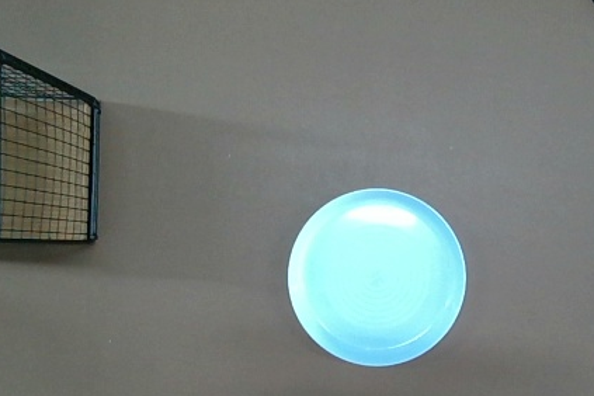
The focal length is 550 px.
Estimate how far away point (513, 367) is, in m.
0.580
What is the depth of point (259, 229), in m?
0.589
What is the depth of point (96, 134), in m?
0.589
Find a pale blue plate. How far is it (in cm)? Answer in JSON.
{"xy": [375, 273], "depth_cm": 58.1}
